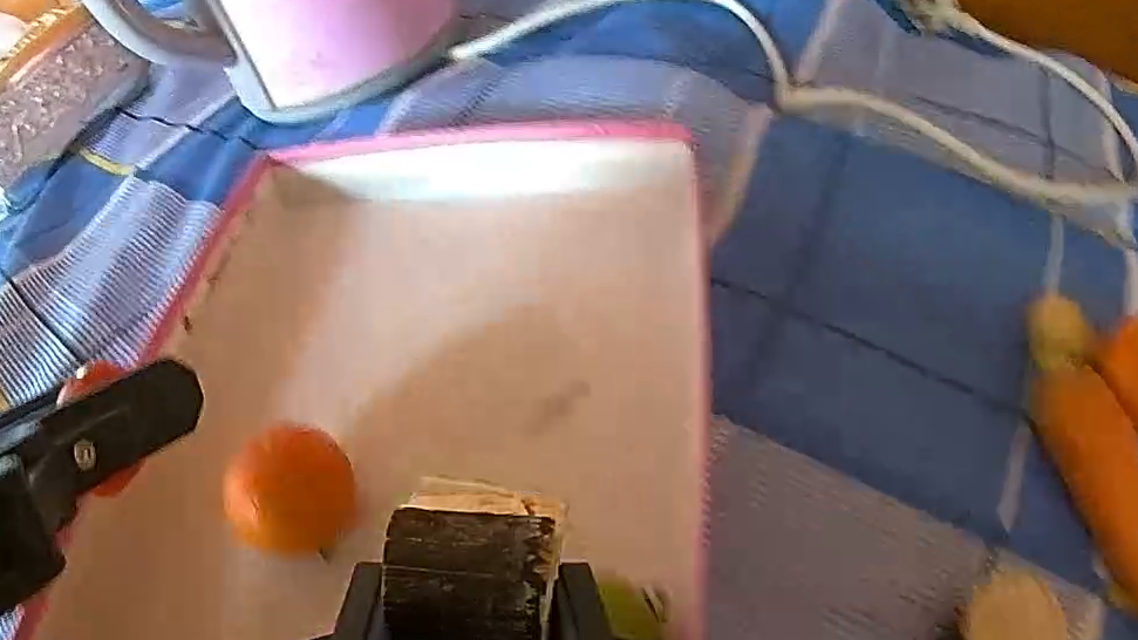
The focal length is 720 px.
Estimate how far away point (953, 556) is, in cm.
16.6
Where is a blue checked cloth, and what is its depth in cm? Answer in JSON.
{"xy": [879, 469], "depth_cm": 18.8}
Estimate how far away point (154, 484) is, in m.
0.24
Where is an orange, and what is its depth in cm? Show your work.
Location: (293, 480)
Opposite edges: (289, 424), (289, 553)
Apparent size = 553 - 424 = 129 px
Real size ≈ 3.6 cm
Depth = focal length × real size / apparent size = 720 × 3.6 / 129 = 20.1 cm
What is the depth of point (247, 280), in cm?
28.6
